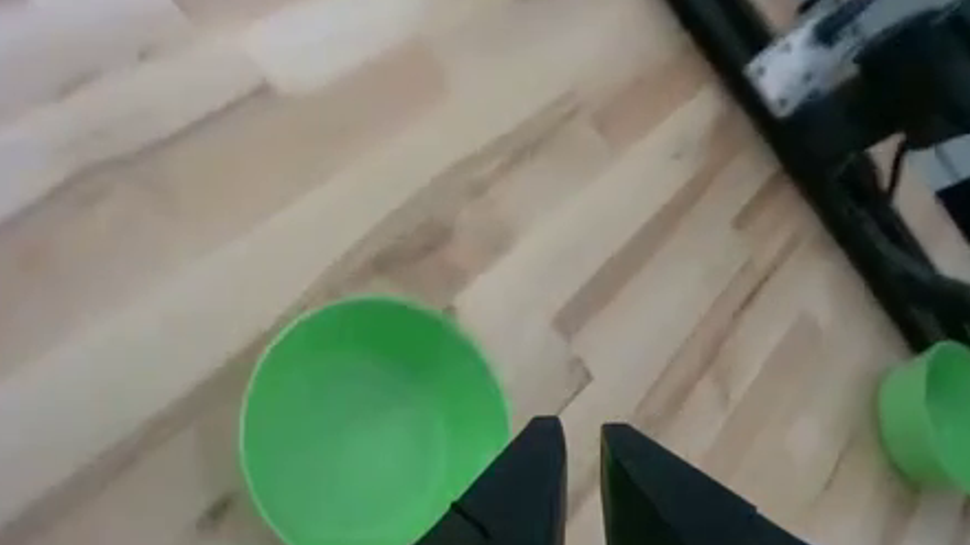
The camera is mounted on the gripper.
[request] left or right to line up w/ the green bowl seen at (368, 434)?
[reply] Left
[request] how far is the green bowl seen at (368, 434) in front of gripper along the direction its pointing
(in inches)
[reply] Roughly 8.4 inches
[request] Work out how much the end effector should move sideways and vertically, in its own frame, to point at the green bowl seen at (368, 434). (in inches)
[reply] 3.4 inches to the left, then 4.6 inches down
